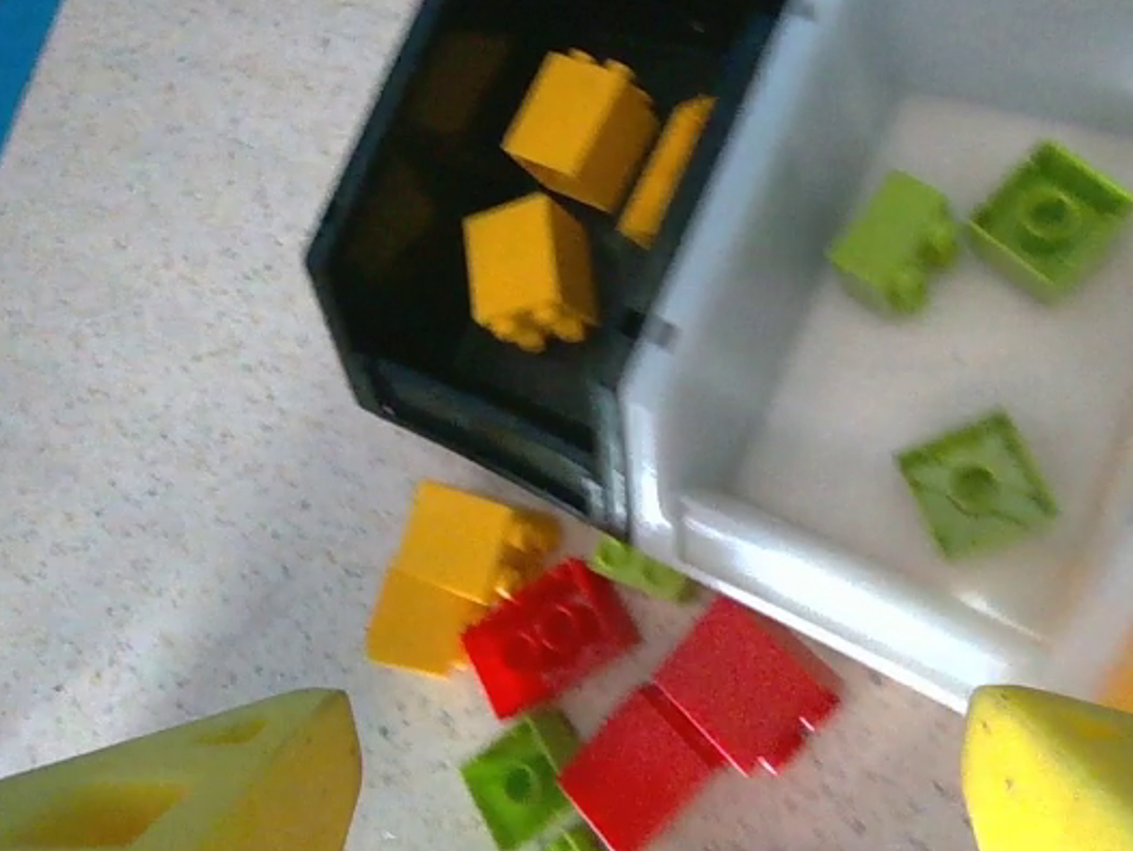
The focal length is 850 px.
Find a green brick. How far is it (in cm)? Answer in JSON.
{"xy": [974, 479], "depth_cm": 22.9}
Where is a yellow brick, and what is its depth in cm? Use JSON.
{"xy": [582, 130], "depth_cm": 28.1}
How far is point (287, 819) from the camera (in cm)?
7.7
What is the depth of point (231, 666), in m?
0.34
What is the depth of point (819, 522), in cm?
26.0
